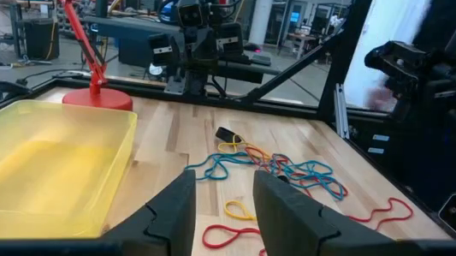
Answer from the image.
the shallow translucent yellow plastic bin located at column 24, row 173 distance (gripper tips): 27.8 cm
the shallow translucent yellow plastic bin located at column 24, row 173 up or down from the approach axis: down
